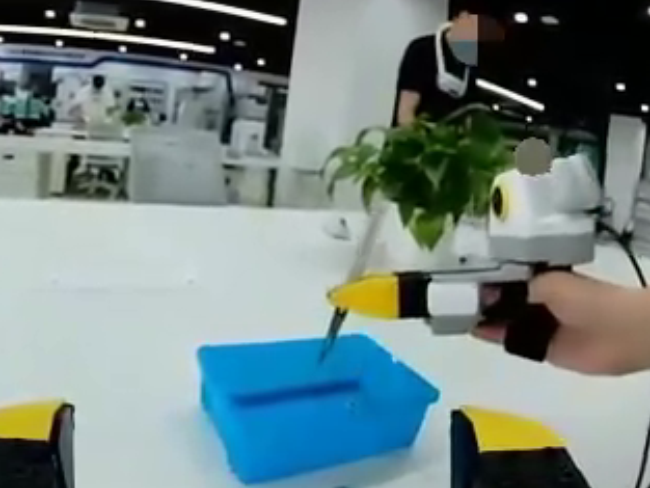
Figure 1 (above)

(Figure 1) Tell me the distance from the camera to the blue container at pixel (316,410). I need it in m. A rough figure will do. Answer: 0.4
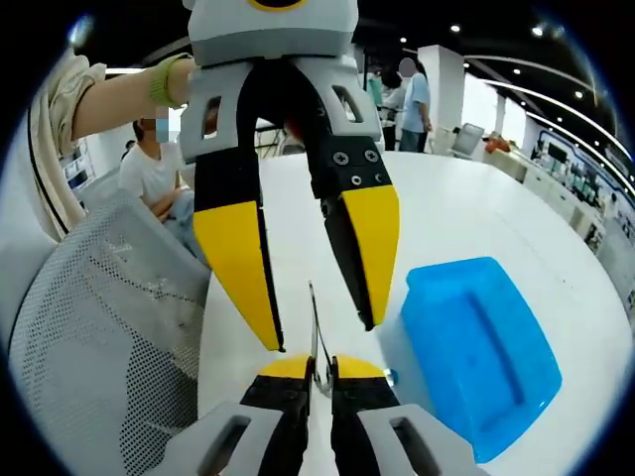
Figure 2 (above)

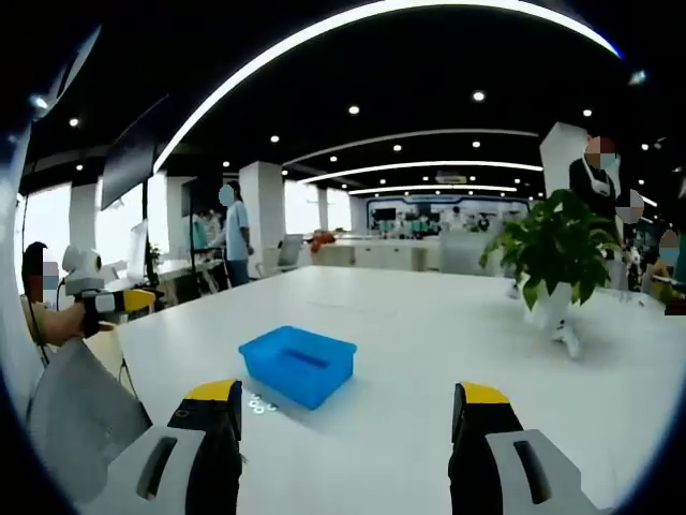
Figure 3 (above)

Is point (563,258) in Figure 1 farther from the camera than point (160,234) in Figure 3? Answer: No
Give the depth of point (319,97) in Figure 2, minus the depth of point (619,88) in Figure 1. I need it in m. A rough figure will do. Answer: -4.2
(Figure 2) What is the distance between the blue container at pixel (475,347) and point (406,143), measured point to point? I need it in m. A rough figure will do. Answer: 2.1
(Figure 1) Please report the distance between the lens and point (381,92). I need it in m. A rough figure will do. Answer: 3.3
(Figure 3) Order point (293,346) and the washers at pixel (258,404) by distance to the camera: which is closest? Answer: washers at pixel (258,404)
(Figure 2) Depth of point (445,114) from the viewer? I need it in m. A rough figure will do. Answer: 2.7
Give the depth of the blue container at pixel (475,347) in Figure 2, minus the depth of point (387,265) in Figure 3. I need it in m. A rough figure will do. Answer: -2.7
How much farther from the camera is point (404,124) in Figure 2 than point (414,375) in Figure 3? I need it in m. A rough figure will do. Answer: 1.3
